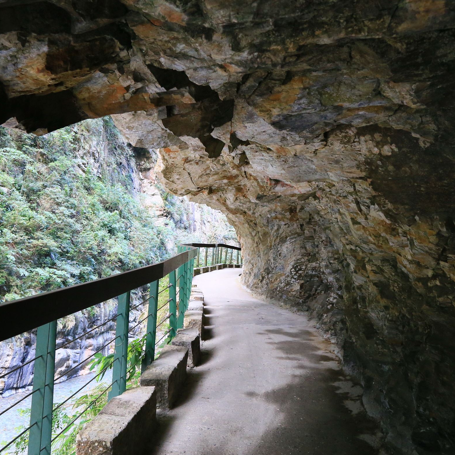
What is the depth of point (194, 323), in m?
5.719
